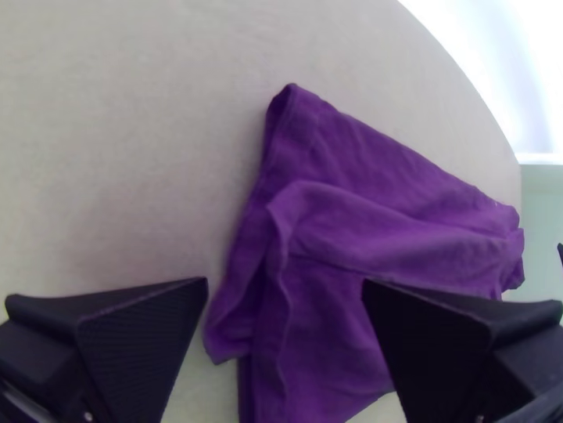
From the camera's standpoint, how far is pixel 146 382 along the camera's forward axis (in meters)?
0.061

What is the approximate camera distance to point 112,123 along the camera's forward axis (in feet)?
0.309

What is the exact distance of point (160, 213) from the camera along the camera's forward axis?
108 mm

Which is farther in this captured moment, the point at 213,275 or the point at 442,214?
the point at 442,214

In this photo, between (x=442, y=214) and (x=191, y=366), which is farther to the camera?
(x=442, y=214)

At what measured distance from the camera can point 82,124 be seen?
8.7 cm

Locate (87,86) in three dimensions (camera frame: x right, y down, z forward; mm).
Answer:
(-84, -55, 86)

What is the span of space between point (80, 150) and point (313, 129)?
0.343 ft

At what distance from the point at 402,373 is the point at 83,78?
0.171 metres

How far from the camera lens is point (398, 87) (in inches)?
7.68

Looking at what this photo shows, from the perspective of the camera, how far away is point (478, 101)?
1.081 ft

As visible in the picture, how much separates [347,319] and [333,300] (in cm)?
1.6

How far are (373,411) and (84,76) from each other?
335 mm

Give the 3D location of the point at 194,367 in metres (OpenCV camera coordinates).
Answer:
(-0.045, 0.080, 0.117)

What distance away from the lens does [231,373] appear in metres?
0.125

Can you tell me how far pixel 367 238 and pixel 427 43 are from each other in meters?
0.259

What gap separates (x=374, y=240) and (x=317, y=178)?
0.157 feet

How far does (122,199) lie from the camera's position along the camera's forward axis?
0.325 feet

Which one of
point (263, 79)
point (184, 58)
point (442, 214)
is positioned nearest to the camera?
point (184, 58)

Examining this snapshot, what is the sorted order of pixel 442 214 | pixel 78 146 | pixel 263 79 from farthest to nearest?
1. pixel 442 214
2. pixel 263 79
3. pixel 78 146

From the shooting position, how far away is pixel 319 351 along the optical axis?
0.134 meters

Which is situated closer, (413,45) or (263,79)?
(263,79)

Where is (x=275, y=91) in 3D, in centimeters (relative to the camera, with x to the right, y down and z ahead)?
(-0.3, -6.5, 13.5)
